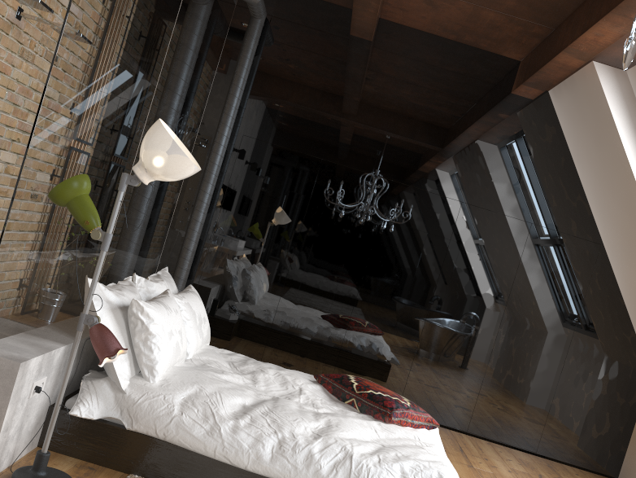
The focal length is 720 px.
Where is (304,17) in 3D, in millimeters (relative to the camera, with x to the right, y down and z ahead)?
(-120, -1987, 6548)

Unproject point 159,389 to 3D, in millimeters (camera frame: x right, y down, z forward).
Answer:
(-756, 716, 3425)

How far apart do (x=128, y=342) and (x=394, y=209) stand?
11.5ft

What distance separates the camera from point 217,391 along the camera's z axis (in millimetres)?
3633

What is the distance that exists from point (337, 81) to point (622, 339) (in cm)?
349

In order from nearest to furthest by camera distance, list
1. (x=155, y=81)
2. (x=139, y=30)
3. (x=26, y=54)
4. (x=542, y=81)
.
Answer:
(x=139, y=30) < (x=155, y=81) < (x=26, y=54) < (x=542, y=81)

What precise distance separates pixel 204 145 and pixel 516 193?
2849 millimetres

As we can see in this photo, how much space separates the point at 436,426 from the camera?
4320 millimetres

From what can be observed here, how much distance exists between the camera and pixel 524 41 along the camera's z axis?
5.99 m

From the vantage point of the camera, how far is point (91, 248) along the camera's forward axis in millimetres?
3945

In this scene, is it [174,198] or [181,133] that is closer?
[181,133]

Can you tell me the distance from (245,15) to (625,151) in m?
3.46

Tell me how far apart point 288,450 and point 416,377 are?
335 centimetres

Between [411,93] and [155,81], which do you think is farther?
[411,93]

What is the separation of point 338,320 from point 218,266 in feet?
3.92

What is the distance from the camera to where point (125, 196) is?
4.28 m

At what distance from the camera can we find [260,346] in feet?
21.5

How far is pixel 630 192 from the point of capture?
18.3 ft

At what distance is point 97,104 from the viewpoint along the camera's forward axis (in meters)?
3.42

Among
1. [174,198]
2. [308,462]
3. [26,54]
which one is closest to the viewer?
[308,462]

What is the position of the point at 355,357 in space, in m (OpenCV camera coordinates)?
(0.34, 1.07, 6.53)

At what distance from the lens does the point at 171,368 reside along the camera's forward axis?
372cm

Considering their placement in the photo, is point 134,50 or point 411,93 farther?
point 411,93
